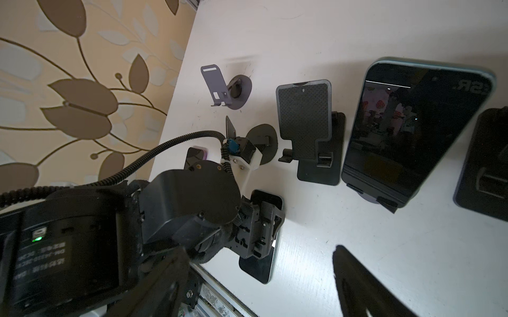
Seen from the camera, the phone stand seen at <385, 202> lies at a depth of 206 mm.
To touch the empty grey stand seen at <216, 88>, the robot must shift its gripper 90 mm to the left, 33 mm up and 350 mm forward.
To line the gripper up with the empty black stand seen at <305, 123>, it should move 59 mm to the right and 19 mm up.
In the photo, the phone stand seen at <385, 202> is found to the right of the gripper.
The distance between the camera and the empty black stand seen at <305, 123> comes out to 222 mm.
